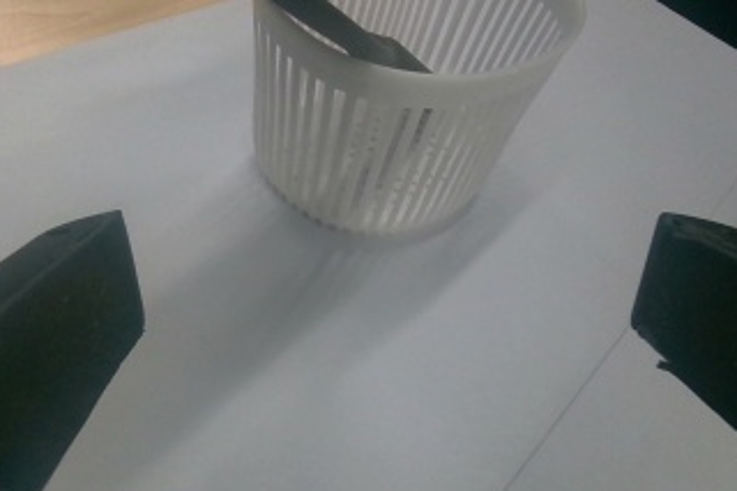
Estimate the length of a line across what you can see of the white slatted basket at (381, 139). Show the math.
Actual size ≈ 10.9 cm
Edge pixels: (254, 117), (519, 117)
Size in the image = 519 - 254 = 265 px
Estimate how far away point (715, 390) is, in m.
0.073
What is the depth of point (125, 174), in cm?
22.8
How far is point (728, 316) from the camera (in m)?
0.070
